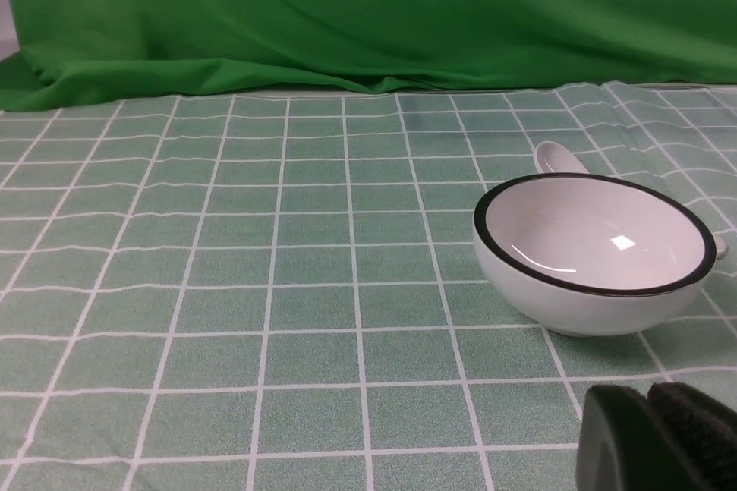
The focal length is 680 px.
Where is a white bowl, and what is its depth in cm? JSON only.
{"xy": [597, 252], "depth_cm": 36.4}
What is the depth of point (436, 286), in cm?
38.2
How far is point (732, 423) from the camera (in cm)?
9.6
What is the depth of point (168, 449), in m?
0.286
